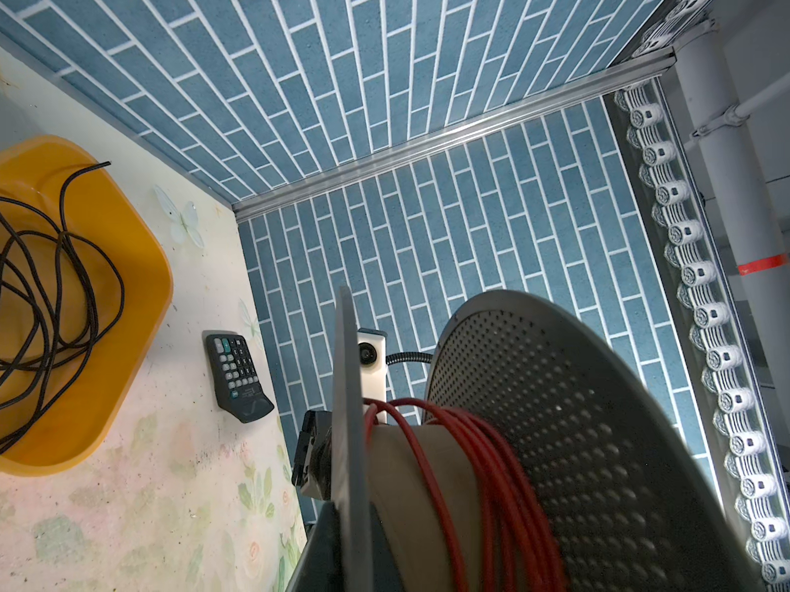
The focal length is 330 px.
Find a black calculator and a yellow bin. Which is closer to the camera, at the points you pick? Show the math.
Black calculator: at (238, 389), depth: about 54.2 cm
Yellow bin: at (27, 171), depth: about 28.1 cm
Depths: 28.1 < 54.2
Closer: yellow bin
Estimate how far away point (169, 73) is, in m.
0.431
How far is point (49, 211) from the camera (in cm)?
31.4
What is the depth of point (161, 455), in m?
0.388
